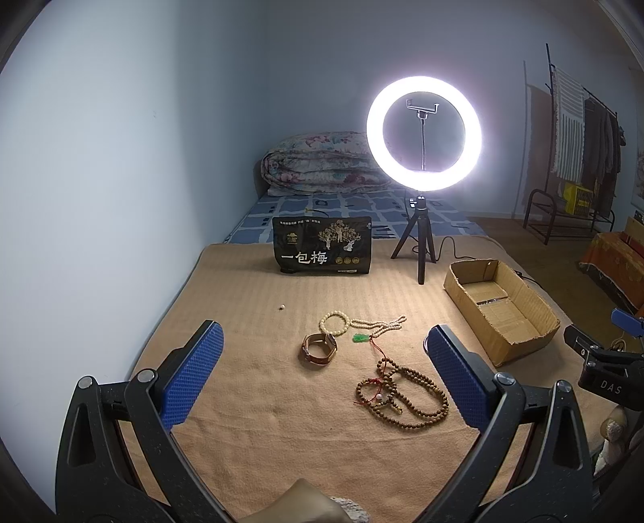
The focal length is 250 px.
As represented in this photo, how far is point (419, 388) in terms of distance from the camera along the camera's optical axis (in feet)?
1.045

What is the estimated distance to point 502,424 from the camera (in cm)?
4.3

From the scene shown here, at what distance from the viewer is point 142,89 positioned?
0.338 m

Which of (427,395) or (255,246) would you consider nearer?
(427,395)

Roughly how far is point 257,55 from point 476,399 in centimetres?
164.7

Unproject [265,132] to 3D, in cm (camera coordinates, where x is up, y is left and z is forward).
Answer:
(76.1, 36.4, 140.6)

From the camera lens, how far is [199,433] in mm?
254

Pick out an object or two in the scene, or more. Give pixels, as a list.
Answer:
- cream bead strand [380,324]

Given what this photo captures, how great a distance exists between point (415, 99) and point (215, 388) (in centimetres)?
66.9

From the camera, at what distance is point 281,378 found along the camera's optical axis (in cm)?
35.2

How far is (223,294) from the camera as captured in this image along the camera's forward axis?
545 millimetres

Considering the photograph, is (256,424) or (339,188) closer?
(256,424)

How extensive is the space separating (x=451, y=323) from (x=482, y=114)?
191.2cm

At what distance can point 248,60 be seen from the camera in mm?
954

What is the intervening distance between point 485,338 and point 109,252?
2.263 feet

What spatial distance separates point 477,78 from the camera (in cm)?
129.7

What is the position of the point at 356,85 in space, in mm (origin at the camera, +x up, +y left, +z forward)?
(1150, -233, 1411)

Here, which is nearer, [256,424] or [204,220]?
[256,424]
